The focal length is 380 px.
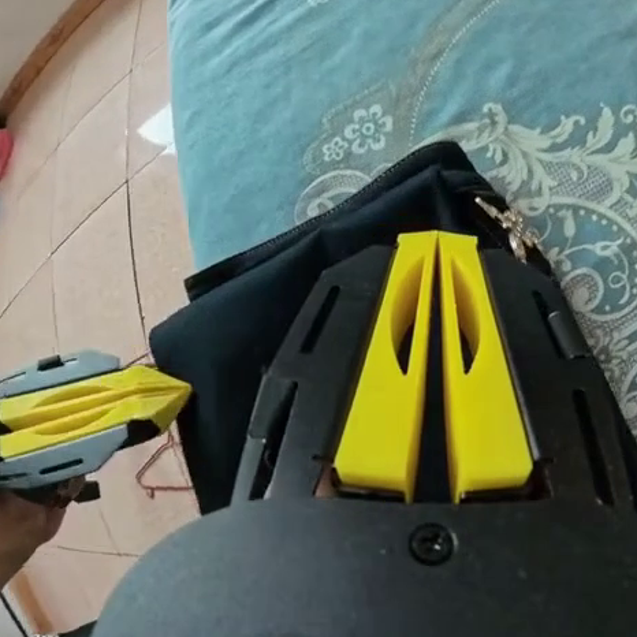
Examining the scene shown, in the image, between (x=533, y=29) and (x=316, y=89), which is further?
(x=316, y=89)

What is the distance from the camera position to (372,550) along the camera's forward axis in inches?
2.01

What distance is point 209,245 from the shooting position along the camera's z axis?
1.179 ft

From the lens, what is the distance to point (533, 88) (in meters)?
0.229

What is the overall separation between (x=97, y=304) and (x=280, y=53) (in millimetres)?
1444

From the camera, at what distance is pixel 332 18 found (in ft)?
1.044

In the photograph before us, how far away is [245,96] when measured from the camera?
357mm

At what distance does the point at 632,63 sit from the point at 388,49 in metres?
0.219

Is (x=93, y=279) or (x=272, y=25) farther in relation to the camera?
(x=93, y=279)

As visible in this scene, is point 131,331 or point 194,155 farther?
point 131,331

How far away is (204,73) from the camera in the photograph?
1.282ft

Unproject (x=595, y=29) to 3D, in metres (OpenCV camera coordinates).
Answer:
(0.220, -0.242, 0.200)

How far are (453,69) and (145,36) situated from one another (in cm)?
212.3

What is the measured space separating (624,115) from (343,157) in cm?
23.2

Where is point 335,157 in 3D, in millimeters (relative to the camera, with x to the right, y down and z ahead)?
(10, -132, 304)

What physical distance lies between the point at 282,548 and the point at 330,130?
320 mm

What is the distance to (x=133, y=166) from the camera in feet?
4.785

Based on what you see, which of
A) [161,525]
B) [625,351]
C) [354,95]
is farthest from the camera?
[161,525]

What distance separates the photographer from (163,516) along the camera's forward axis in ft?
4.154

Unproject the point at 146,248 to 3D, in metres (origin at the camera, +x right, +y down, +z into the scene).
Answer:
(-0.629, -0.226, 1.345)

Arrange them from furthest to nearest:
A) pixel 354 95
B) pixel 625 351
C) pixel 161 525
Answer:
pixel 161 525 → pixel 354 95 → pixel 625 351

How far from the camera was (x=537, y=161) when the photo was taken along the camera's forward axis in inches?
9.03

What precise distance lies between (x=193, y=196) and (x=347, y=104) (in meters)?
0.180
